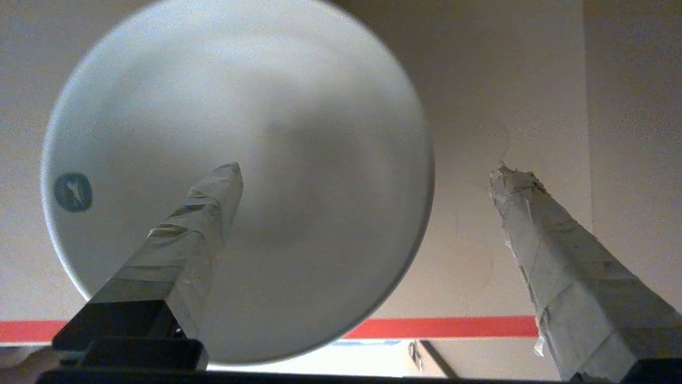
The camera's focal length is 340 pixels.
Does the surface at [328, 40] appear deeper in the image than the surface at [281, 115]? No
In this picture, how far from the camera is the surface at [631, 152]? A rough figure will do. Approximately 15 centimetres.
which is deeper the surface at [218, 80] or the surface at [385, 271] The surface at [218, 80].
